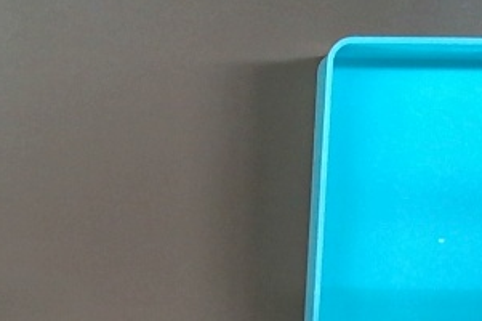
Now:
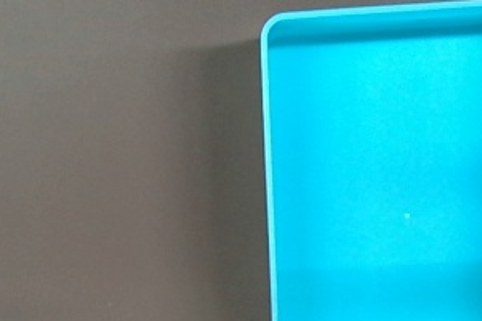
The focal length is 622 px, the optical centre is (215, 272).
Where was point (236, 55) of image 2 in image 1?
[288, 72]
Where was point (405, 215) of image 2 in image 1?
[440, 240]
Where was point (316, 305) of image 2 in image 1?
out of view
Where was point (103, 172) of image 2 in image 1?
[147, 177]
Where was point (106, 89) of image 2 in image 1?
[158, 95]
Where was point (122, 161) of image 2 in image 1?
[167, 167]
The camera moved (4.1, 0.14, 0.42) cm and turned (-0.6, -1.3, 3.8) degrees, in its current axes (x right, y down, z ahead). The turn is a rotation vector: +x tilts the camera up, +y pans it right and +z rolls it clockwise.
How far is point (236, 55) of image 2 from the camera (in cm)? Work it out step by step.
Match in image 1: (288, 72)
Lens distortion: small
With the camera's turn undone = (288, 72) rotated by (0.6, 1.3, -3.8) degrees = (289, 59)
Disparity in x = 289 - 236 = 53 px
Pixels from centre = 289 - 215 = 74 px
Depth = (focal length * move right - pixels from centre * move ahead) / disparity = (622 * 4.1 - 74 * 0.42) / 53 = (2550.2 - 31.08) / 53 = 2519.12 / 53 = 47.5 cm
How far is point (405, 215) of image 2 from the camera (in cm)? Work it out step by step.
Match in image 1: (440, 240)
Lens distortion: small
With the camera's turn undone = (440, 240) rotated by (0.6, 1.3, -3.8) degrees = (453, 218)
Disparity in x = 453 - 405 = 48 px
Pixels from centre = 453 - 215 = 238 px
Depth = (focal length * move right - pixels from centre * move ahead) / disparity = (622 * 4.1 - 238 * 0.42) / 48 = (2550.2 - 99.96) / 48 = 2450.24 / 48 = 51.0 cm
